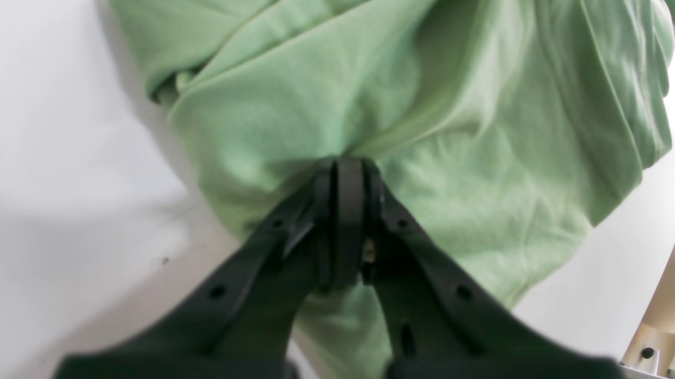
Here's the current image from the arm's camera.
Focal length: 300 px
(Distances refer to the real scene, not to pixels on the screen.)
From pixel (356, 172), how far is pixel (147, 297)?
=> 8.3 cm
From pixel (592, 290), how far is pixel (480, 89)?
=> 16.1 cm
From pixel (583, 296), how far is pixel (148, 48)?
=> 26.5 cm
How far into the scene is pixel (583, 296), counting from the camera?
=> 18.5 cm
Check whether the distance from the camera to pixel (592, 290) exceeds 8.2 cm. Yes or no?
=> yes
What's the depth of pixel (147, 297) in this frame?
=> 10.1 cm
